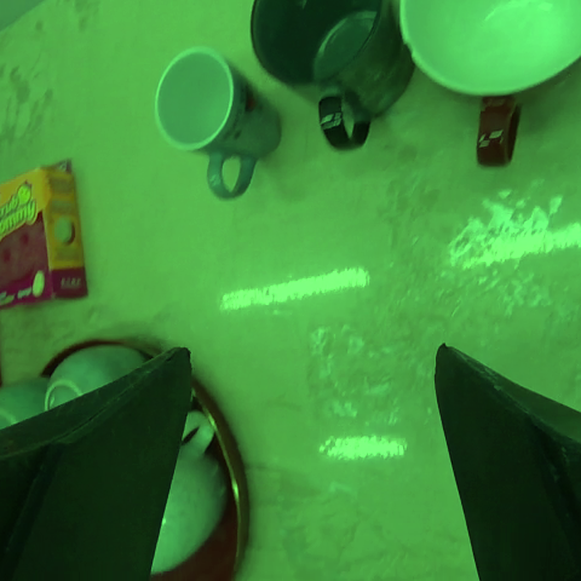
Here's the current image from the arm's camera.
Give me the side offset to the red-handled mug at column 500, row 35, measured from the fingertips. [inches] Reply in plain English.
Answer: Estimate: 4.7 in to the right.
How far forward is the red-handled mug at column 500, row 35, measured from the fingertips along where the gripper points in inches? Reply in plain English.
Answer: Looks like 9.6 in.
